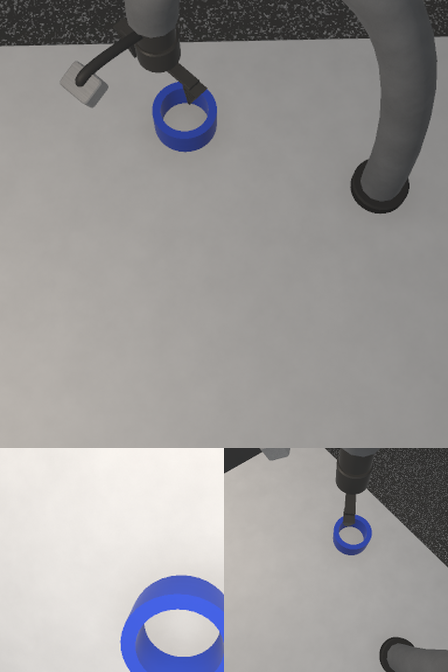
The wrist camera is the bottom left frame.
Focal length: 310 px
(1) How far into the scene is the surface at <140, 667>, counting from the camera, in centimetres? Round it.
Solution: The surface at <140, 667> sits about 27 cm away.
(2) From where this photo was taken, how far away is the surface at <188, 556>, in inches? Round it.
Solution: The surface at <188, 556> sits about 11 in away.
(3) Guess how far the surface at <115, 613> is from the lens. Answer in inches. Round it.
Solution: The camera is 12 in from the surface at <115, 613>.
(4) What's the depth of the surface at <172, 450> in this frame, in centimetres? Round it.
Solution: Its depth is about 26 cm.
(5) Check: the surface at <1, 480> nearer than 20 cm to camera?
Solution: nope
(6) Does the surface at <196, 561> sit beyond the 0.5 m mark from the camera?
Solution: nope
